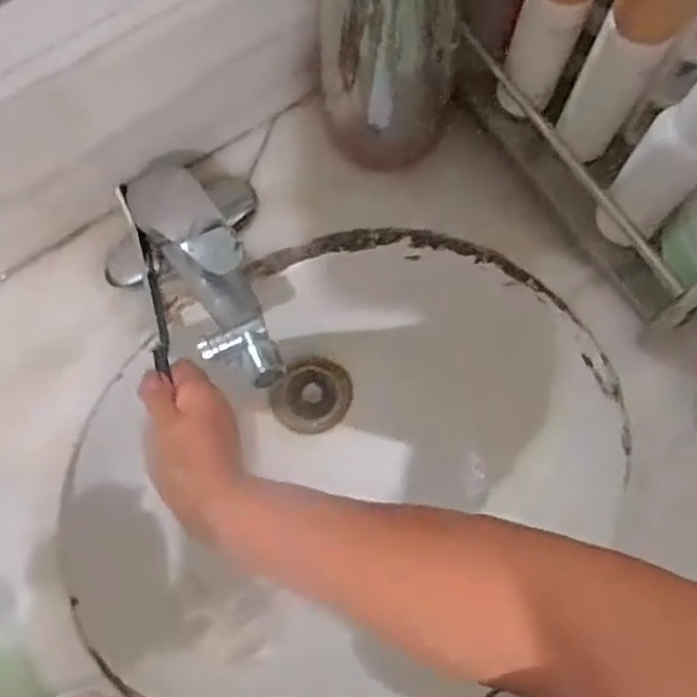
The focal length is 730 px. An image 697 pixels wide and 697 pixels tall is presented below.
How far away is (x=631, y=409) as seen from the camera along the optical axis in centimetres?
52.4

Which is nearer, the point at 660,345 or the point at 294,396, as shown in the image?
the point at 660,345

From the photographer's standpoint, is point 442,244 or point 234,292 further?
point 442,244

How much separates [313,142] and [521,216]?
16.9cm

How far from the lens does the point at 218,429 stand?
46.1 cm

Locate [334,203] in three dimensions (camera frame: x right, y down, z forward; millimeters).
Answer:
(-11, -112, 567)

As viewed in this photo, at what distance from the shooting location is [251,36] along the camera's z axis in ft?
1.63

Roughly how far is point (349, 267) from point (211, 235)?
265mm

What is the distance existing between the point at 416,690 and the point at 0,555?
314 millimetres

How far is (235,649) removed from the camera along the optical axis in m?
0.57

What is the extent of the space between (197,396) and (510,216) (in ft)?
0.88

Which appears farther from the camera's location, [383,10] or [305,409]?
[305,409]

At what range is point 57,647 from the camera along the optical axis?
490 mm

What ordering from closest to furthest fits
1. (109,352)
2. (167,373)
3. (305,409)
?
(167,373)
(109,352)
(305,409)

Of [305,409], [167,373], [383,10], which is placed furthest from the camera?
[305,409]

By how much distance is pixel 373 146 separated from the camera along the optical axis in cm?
55.0

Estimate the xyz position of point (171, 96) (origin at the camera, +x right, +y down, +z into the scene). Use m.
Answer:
(-0.125, -0.177, 0.515)

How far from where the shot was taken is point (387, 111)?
1.734 feet

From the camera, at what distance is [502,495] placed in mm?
656

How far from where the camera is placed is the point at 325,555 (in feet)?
1.25

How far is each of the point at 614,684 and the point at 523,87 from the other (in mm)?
377

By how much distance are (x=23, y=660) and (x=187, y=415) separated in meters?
0.19

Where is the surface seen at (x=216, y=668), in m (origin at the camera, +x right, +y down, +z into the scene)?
(-0.101, 0.245, 0.554)
